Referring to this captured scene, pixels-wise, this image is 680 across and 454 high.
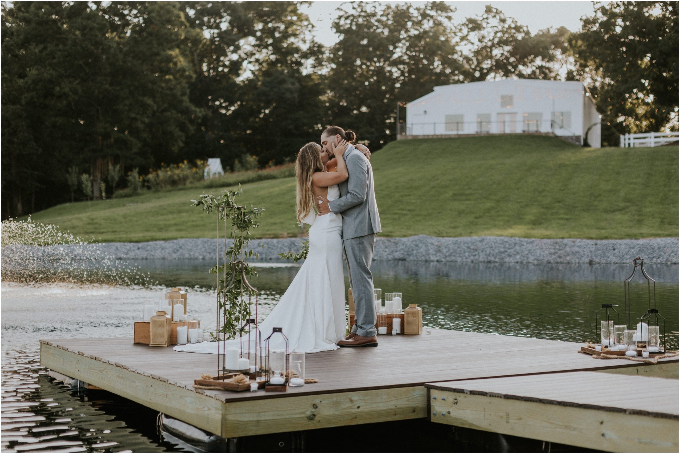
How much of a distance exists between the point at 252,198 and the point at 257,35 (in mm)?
29744

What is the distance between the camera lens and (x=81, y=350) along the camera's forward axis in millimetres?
7270

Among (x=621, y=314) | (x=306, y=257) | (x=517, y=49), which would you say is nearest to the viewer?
(x=306, y=257)

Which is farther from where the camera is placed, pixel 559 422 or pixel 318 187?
pixel 318 187

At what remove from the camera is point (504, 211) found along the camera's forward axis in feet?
100

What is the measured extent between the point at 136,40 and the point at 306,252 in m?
45.8

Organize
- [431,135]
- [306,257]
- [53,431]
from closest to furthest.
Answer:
1. [53,431]
2. [306,257]
3. [431,135]

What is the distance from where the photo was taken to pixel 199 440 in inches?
211

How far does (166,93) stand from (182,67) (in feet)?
7.61

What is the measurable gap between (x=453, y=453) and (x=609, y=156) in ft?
113

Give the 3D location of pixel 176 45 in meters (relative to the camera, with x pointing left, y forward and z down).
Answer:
(12.01, 53.31, -13.31)

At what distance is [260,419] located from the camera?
4.96 metres

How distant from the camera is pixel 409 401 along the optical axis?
552cm

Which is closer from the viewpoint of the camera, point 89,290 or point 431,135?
point 89,290

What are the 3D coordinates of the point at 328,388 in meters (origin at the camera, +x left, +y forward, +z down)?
(0.09, 5.27, 1.17)

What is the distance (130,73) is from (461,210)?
95.6 ft

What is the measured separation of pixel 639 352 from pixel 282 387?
3.67 metres

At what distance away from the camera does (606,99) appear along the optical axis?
5194 cm

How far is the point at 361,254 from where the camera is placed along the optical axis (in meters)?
7.15

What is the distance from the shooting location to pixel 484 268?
76.1 ft

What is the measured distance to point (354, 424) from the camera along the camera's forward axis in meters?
5.59

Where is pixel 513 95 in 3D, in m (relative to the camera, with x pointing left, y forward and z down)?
(-10.97, 46.06, -8.34)

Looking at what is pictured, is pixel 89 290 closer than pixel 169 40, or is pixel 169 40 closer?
pixel 89 290
